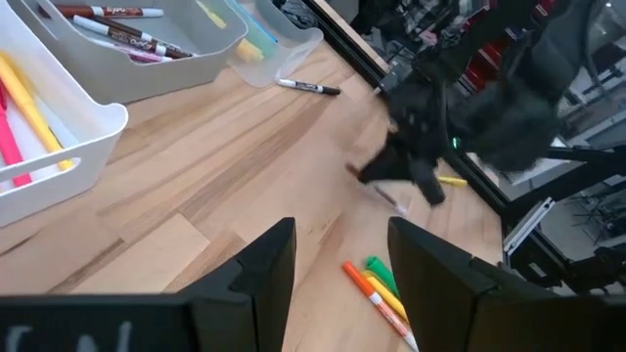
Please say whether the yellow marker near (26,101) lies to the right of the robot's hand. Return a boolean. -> false
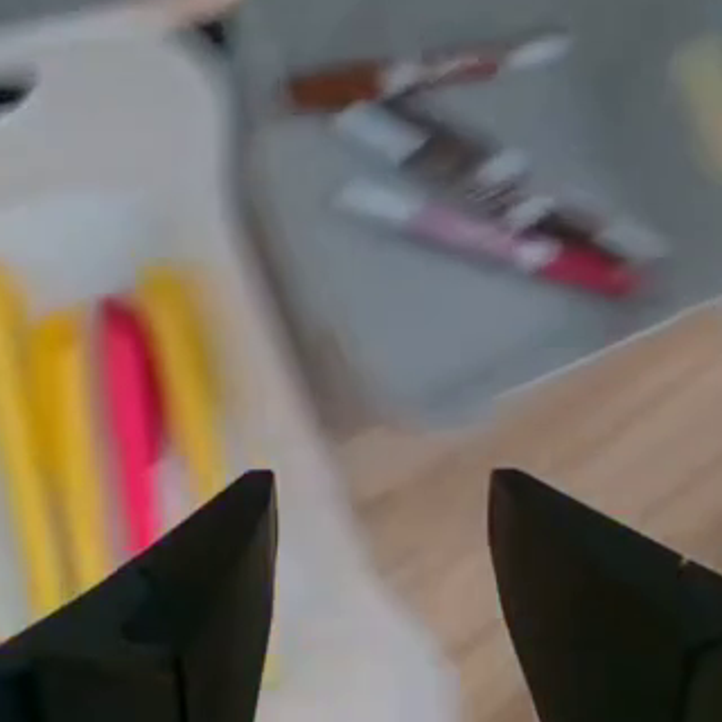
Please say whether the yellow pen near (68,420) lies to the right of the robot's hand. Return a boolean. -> false
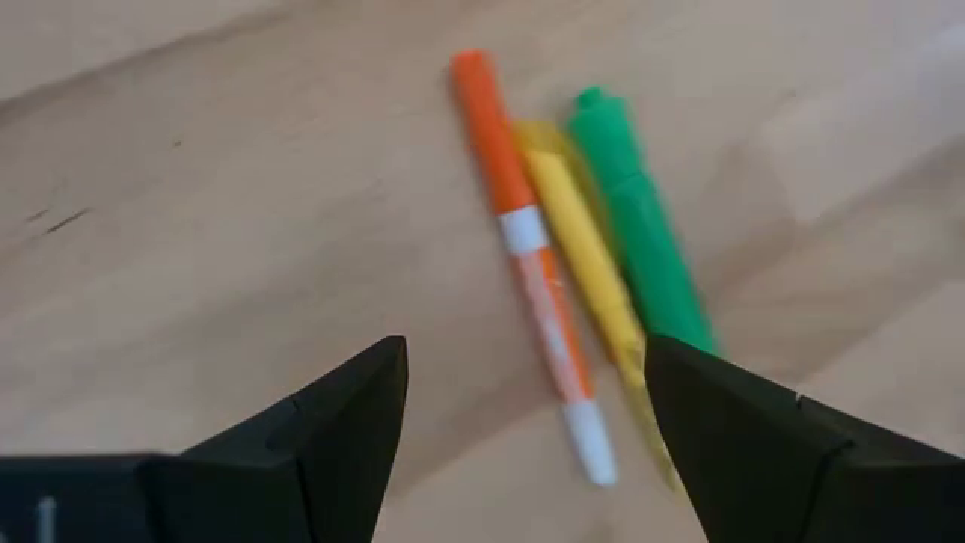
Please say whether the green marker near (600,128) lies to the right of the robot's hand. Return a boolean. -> true
